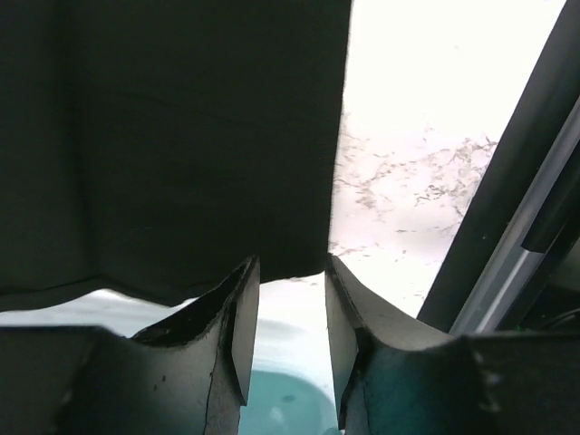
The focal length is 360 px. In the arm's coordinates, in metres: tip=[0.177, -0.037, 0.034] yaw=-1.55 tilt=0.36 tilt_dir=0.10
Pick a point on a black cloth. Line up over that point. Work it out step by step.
Black cloth: at (169, 127)
Where the gripper would land: (293, 232)
Offset right in the image ≈ -0.049 m
Offset up in the image ≈ 0.051 m
Image right, in the arm's axes = (cos(yaw), sin(yaw)) = (cos(-1.55), sin(-1.55)) = (0.021, -1.000)
Image up, in the arm's axes = (-sin(yaw), cos(yaw)) = (1.000, 0.021)
Move = offset right × image right + offset up × image up = -0.049 × (0.021, -1.000) + 0.051 × (1.000, 0.021) = (0.050, 0.050) m
Goal = tip + move = (0.177, -0.037) + (0.050, 0.050) = (0.227, 0.013) m
Length of the move = √(0.050² + 0.050²) = 0.071 m
Lined up before the move (within 0.02 m)? 0.071 ≥ 0.02, so no
